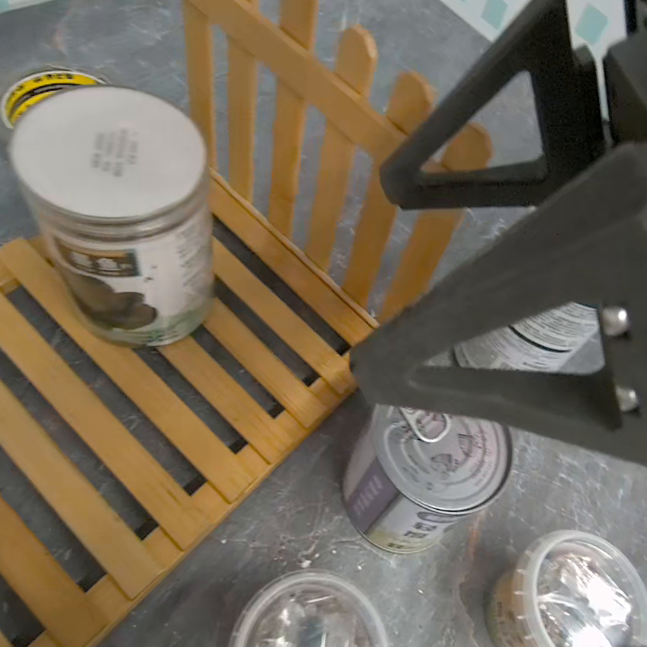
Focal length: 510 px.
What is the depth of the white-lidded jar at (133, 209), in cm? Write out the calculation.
Actual size ~ 8.0 cm
Edges: (48, 247), (206, 177)
Size in pixels = sqrt((206 - 48)**2 + (247 - 177)**2) = 173 px
Depth = focal length * actual size / size in pixels = 510 * 8.0 / 173 = 23.6 cm
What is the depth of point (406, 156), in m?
0.191
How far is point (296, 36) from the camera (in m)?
0.270
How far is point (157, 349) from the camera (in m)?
0.313
